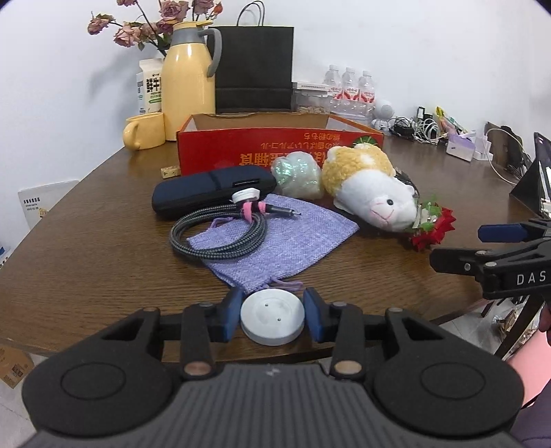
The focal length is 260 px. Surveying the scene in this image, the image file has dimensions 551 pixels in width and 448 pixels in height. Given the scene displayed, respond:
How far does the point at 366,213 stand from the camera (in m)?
0.238

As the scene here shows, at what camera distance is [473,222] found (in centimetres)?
29.0

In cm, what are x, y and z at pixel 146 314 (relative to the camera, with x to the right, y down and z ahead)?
(-5.1, 3.4, 9.0)

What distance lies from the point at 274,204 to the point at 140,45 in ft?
2.093

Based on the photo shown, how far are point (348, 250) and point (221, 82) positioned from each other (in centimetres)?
64.7

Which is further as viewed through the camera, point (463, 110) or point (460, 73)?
point (463, 110)

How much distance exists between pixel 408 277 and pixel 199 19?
79.0 centimetres

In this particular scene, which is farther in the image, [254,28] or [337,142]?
[254,28]

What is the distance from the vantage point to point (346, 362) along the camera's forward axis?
0.206 feet

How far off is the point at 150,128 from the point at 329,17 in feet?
2.295

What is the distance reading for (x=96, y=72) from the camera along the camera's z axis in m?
0.616

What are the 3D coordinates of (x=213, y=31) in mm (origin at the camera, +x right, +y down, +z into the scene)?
(-138, -456, 450)

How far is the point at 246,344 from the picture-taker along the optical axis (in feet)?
0.466

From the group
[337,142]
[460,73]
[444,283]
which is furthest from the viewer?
[460,73]

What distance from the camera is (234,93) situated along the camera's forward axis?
667mm

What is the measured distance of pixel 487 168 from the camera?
640 mm

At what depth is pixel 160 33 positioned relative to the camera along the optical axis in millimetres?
492

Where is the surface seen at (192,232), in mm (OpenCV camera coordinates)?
(-78, 2, 241)

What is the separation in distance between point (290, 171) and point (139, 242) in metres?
0.174

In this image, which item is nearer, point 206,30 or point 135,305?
point 135,305

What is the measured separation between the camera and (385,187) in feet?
0.769

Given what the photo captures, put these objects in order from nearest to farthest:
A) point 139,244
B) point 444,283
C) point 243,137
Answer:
point 444,283, point 139,244, point 243,137

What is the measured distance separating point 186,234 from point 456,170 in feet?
2.095
